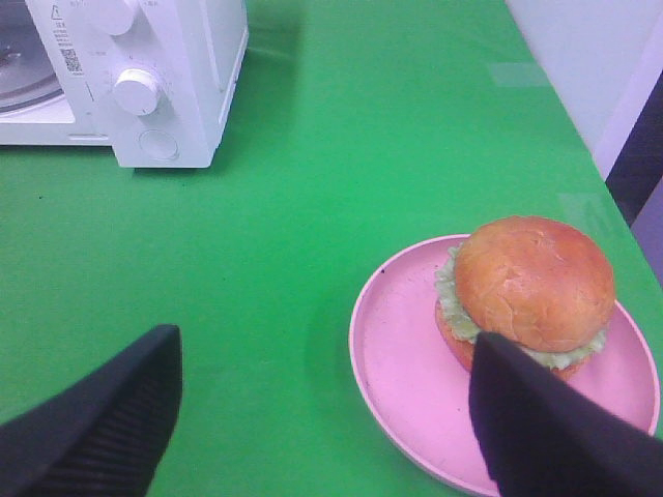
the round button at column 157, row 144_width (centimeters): 3.5
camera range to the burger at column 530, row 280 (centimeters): 31.9
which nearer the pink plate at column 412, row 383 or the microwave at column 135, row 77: pink plate
